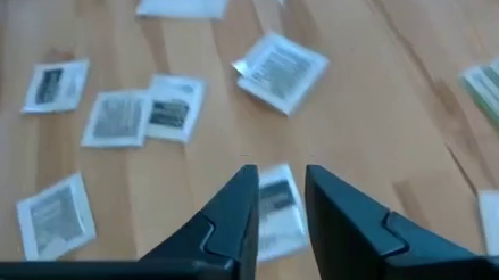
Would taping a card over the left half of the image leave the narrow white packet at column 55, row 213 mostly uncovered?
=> No
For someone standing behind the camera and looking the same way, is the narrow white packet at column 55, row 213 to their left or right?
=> Left
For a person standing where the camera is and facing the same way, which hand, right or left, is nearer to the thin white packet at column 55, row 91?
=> Left
